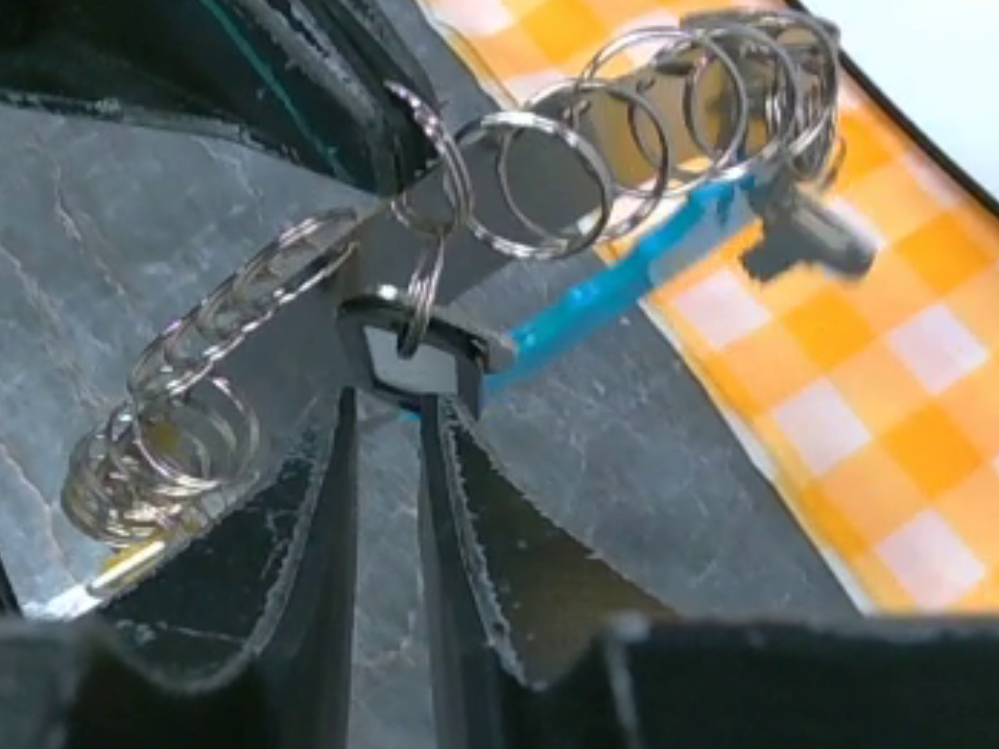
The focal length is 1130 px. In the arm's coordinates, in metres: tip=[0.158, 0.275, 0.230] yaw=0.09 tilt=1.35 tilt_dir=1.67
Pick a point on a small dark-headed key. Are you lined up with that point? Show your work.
Small dark-headed key: pixel (427, 350)
Spot straight below the gripper: (418, 665)
Offset right in the image ≈ 0.006 m
Offset up in the image ≈ 0.008 m
Image right, in the arm's axes = (cos(yaw), sin(yaw)) = (cos(0.09), sin(0.09)) = (0.996, 0.090)
Image up, in the arm's axes = (-sin(yaw), cos(yaw)) = (-0.090, 0.996)
Move = offset right · image right + offset up · image up = 0.006 · (0.996, 0.090) + 0.008 · (-0.090, 0.996) = (0.005, 0.009) m
New position = tip + move = (0.158, 0.275) + (0.005, 0.009) = (0.163, 0.284) m
Distance to move = √(0.005² + 0.009²) = 0.010 m
Lined up (within 0.02 m)? 0.010 < 0.02, so yes
